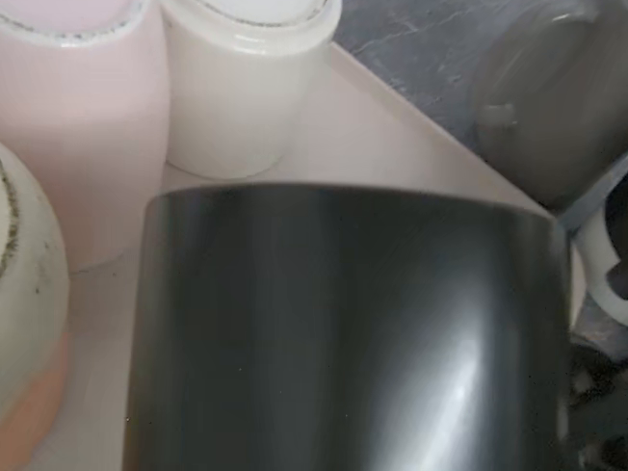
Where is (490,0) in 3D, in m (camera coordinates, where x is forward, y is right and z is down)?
(0.452, 0.124, -0.153)

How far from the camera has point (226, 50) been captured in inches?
9.53

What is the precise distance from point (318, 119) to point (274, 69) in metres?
0.091

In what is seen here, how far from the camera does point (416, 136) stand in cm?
35.6

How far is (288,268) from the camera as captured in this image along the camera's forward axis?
7.9 cm

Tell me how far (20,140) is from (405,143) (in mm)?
208

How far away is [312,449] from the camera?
3.01 inches

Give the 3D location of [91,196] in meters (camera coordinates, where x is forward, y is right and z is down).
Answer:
(0.225, -0.076, -0.012)

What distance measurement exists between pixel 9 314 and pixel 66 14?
8.3cm

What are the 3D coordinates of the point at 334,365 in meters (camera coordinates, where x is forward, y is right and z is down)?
(0.077, 0.003, 0.015)

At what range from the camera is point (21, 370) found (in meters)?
0.164

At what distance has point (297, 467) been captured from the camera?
0.251 ft

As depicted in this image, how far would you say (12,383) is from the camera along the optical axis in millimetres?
164

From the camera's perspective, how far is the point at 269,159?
1.013 feet

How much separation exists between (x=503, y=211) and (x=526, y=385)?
2.2 cm

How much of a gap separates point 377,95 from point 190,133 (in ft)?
0.401

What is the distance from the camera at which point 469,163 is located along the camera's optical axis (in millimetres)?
351
